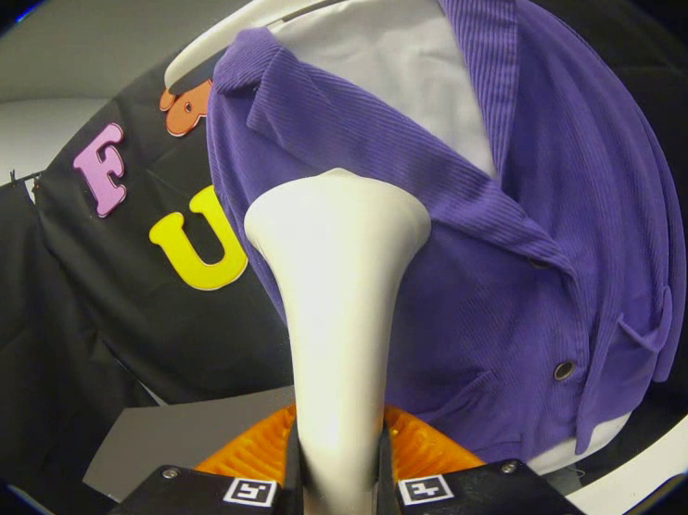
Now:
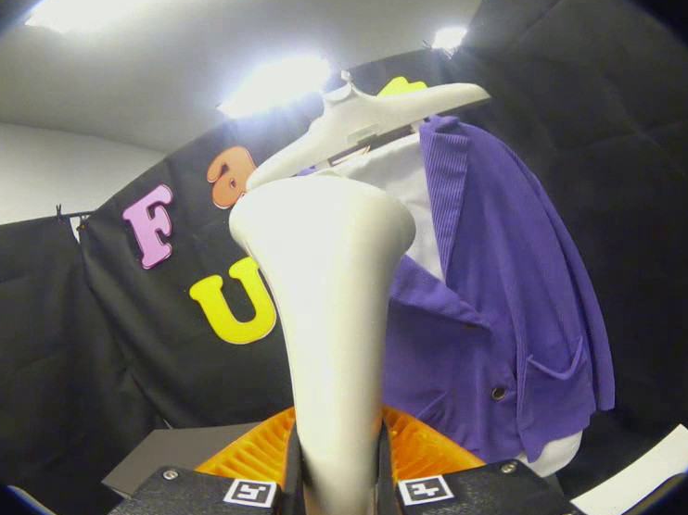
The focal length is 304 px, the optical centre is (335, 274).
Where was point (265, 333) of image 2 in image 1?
[236, 277]
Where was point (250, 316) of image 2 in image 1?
[218, 256]
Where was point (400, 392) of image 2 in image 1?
[424, 374]
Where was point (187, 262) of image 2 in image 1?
[144, 202]
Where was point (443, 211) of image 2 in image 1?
[487, 66]
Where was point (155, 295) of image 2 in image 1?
[114, 245]
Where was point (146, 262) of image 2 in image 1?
[102, 210]
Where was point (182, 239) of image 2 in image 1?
[136, 178]
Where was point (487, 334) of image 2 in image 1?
[563, 279]
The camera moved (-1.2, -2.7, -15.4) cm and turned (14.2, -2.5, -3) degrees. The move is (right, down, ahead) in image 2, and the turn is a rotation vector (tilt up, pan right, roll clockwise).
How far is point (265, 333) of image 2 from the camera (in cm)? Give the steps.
In image 1: (236, 277)
Lens distortion: too large to triangulate
Depth by eye ≈ 95.2 cm
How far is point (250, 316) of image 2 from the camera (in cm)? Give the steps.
In image 1: (218, 256)
Lens distortion: too large to triangulate
Depth by eye ≈ 95.6 cm
